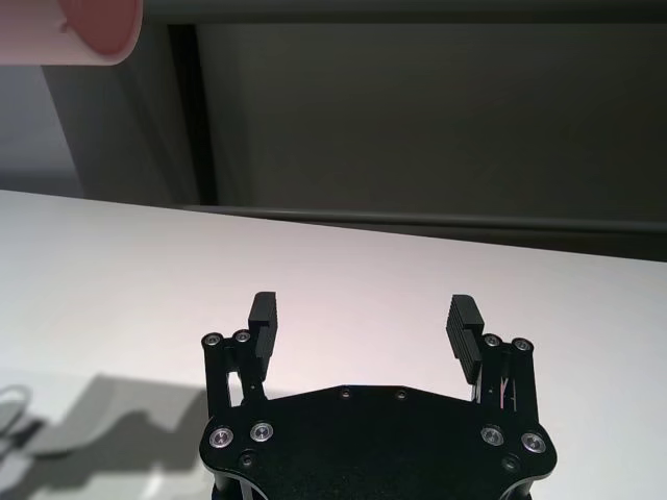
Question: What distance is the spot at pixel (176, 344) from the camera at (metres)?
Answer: ~0.311 metres

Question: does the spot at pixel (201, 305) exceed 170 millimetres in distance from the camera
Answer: yep

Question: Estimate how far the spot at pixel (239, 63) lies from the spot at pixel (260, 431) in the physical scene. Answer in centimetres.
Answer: ~87.6 centimetres

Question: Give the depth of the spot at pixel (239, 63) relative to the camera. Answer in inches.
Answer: ~33.1 inches

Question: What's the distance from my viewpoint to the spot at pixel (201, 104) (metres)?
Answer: ~0.926 metres

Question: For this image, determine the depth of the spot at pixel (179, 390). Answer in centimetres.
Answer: ~27.3 centimetres

